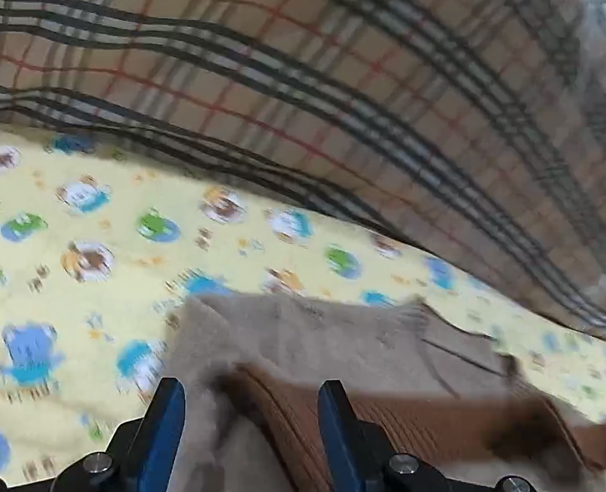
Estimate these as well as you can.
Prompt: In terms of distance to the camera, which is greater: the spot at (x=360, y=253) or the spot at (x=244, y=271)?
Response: The spot at (x=360, y=253)

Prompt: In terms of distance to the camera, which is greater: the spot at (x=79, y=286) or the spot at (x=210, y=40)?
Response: The spot at (x=210, y=40)

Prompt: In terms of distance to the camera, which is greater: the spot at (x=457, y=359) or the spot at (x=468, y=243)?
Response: The spot at (x=468, y=243)

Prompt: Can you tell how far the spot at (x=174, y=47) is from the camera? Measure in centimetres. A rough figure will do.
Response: 24cm

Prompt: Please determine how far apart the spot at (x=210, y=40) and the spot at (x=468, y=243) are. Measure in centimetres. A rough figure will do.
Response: 30cm

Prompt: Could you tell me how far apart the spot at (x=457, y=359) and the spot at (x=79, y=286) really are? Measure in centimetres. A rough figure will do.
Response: 29cm

